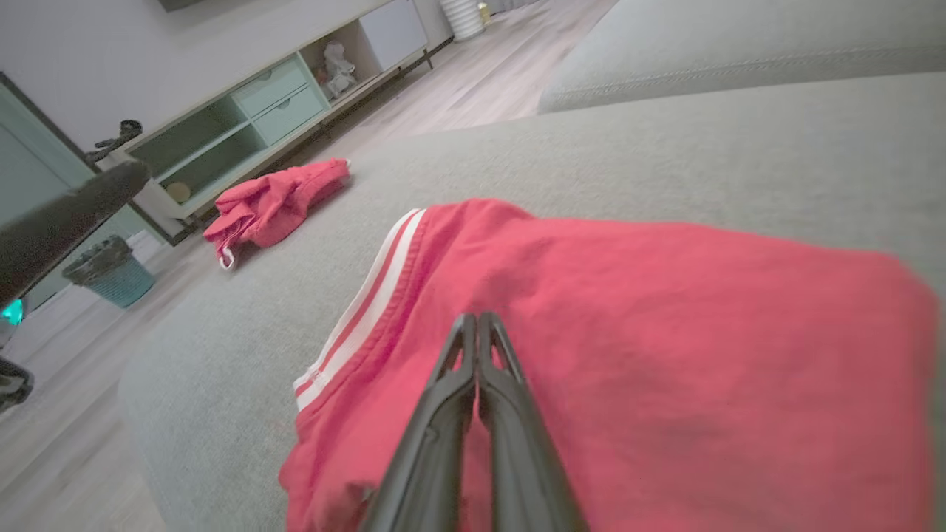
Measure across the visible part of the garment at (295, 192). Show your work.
Actual size ≈ 18.2 cm
Opposite edges: (208, 239), (346, 165)
Size in pixels = sqrt((346 - 208)^2 + (239 - 165)^2) = 157 px
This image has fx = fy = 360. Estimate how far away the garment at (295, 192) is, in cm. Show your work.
Depth = focal length * actual size / size in pixels = 360 * 18.2 / 157 = 41.7 cm
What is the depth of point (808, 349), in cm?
8.8
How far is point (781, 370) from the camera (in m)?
0.09
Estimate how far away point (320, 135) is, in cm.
247.0
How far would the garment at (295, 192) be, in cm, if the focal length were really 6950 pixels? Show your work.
Depth = focal length * actual size / size in pixels = 6950 * 18.2 / 157 = 805.7 cm
